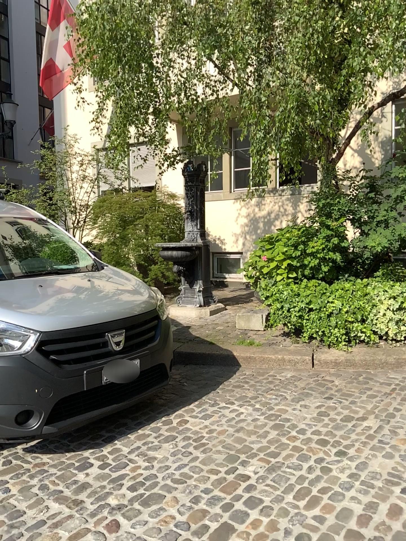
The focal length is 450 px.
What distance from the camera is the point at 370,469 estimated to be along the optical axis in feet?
8.01

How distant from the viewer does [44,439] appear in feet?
9.52

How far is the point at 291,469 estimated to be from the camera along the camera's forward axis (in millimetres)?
2480

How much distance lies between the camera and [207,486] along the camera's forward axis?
2352 mm

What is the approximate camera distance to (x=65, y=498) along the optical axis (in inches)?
90.3

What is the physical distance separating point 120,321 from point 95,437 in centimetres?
77

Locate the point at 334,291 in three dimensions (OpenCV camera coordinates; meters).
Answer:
(1.34, 0.23, 4.64)

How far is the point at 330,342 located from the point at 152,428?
231 cm

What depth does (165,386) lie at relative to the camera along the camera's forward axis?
3.83 metres

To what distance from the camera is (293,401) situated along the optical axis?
3.41m

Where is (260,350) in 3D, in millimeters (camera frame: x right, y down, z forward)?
(590, 860, 4723)

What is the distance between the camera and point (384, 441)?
273 centimetres

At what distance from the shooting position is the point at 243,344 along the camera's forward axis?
4973mm

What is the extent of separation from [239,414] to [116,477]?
3.51 feet

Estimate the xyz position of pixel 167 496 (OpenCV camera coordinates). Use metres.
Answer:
(-0.19, 1.15, 2.27)

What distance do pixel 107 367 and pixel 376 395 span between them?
80.8 inches
